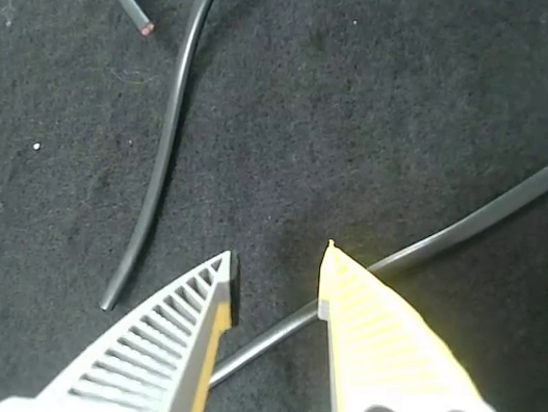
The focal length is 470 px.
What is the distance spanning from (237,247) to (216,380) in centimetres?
4.0

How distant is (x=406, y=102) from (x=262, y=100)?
40 mm

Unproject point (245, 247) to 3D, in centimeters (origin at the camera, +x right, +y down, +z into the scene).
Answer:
(-0.8, 1.2, 13.9)

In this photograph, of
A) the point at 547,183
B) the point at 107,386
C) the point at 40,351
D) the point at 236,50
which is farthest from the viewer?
the point at 40,351

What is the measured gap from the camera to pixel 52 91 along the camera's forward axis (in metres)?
0.157

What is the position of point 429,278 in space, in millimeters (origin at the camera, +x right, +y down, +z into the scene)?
(40, 19, 125)

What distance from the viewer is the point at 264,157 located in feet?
0.451

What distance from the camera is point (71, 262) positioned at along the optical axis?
0.156m

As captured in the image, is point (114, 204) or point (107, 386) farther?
point (114, 204)

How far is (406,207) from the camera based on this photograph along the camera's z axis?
0.416 ft

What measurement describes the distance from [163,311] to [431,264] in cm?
6.9

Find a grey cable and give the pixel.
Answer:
(477, 220)

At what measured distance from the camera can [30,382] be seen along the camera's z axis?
0.528ft

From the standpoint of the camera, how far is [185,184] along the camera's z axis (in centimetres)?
14.4

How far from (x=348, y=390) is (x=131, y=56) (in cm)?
11.9

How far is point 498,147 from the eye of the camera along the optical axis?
0.396 ft

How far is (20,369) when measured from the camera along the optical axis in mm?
162

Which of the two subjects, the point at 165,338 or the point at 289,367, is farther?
the point at 289,367
